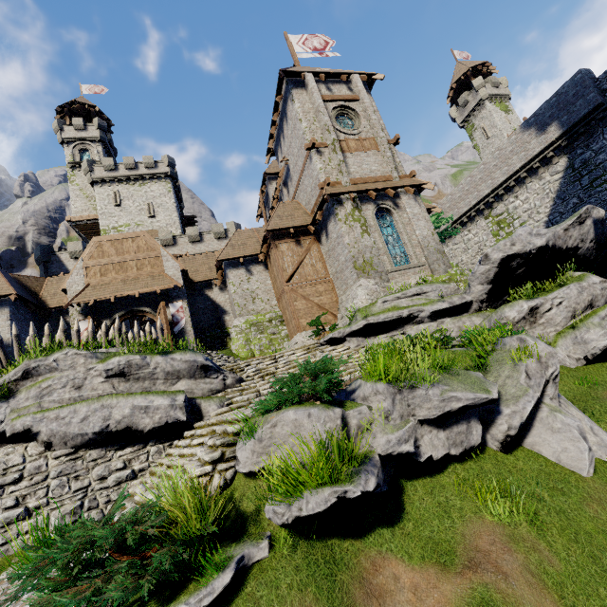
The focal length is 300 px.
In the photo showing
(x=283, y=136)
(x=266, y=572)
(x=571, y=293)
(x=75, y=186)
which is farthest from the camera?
(x=75, y=186)

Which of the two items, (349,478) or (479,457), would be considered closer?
(349,478)

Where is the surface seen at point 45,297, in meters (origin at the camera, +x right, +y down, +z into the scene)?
(-17.33, -0.41, 20.42)

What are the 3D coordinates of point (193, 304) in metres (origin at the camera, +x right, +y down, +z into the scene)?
(-8.15, 0.10, 22.39)

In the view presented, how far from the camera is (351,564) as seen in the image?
4.71 meters

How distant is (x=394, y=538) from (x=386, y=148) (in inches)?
772

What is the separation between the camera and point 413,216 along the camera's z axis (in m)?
17.8

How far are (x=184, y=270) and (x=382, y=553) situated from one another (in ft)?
62.1

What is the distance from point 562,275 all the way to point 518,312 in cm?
407

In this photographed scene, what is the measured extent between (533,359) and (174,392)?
1030 centimetres

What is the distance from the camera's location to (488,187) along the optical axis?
987 inches

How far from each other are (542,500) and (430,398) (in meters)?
2.49

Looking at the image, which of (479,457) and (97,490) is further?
(97,490)

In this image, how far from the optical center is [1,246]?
227ft

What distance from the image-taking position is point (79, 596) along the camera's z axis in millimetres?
3438

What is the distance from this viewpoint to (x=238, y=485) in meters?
5.87

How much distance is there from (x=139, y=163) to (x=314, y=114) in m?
34.8

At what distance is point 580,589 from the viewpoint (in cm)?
430

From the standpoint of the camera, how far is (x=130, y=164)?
42.3 metres

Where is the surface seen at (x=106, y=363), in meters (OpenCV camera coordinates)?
(-6.63, 2.03, 10.23)

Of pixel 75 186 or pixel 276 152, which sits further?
pixel 75 186

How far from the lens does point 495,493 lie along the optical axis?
548 cm

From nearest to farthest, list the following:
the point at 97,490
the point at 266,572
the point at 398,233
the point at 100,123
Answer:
the point at 266,572 < the point at 97,490 < the point at 398,233 < the point at 100,123
